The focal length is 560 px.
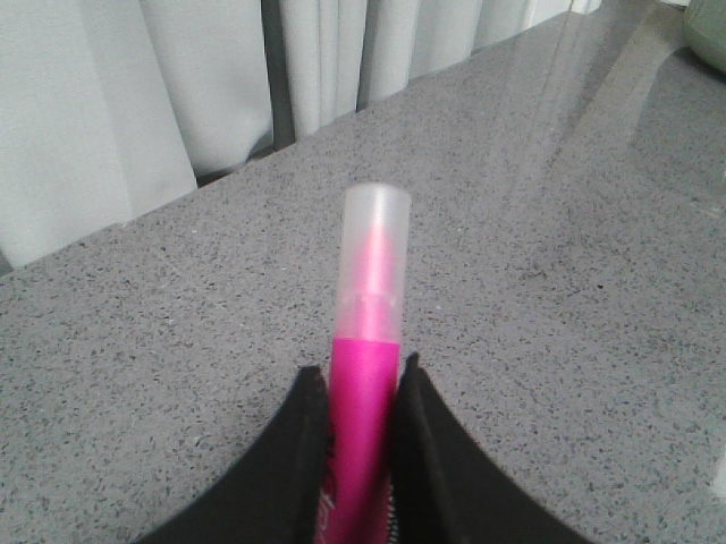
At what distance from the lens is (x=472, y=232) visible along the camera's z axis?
38.2cm

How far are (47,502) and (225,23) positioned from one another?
1.004 feet

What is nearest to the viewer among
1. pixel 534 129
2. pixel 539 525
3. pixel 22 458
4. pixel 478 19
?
pixel 539 525

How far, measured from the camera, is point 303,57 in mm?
440

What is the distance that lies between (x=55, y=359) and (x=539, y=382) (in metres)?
0.247

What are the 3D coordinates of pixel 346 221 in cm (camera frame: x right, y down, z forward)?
(-0.4, -0.6, 12.9)

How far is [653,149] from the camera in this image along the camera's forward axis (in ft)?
1.585

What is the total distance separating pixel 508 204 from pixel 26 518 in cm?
33.5

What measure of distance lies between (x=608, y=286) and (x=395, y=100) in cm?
26.1

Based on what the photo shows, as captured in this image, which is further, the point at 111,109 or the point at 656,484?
the point at 111,109

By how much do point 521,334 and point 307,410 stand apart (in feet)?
0.812

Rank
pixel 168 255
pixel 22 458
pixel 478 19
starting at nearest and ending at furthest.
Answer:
pixel 22 458 < pixel 168 255 < pixel 478 19

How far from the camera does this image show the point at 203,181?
443mm

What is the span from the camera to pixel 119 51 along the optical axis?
0.304 meters

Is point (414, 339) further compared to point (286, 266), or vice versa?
point (286, 266)

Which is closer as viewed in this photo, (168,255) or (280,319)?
(280,319)

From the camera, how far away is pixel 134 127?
13.17 inches

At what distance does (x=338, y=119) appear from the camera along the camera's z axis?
0.485 metres

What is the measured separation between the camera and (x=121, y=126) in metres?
0.325

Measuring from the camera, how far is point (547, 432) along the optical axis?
0.895 ft

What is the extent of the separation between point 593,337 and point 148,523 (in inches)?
9.63

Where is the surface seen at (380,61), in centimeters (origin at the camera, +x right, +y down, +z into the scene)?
(1.6, -17.7, 52.7)

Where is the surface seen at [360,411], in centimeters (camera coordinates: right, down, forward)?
(-0.1, 3.2, 11.2)
